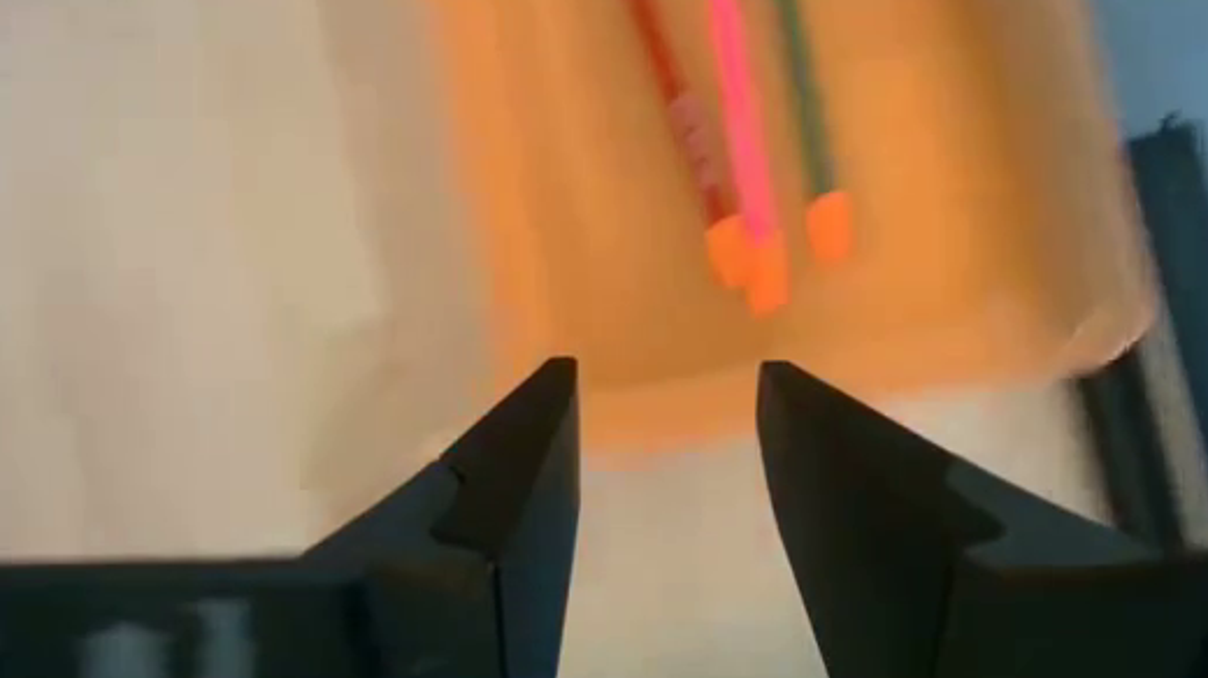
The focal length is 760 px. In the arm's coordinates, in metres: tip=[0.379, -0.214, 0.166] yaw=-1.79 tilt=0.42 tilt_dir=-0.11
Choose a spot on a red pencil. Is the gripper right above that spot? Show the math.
Red pencil: pixel (686, 114)
Going straight down, the gripper lands at: (656, 348)
Gap right in the image ≈ 0.011 m
Gap up in the image ≈ 0.088 m
Image right, in the arm's axes = (cos(yaw), sin(yaw)) = (cos(-1.79), sin(-1.79)) = (-0.217, -0.976)
Image up, in the arm's axes = (-sin(yaw), cos(yaw)) = (0.976, -0.217)
Move = gap right × image right + gap up × image up = 0.011 × (-0.217, -0.976) + 0.088 × (0.976, -0.217) = (0.084, -0.030) m
New position = tip + move = (0.379, -0.214) + (0.084, -0.030) = (0.463, -0.244) m
Length of the move = √(0.084² + (-0.030)²) = 0.089 m
Lined up (within 0.02 m)? 0.089 ≥ 0.02, so no
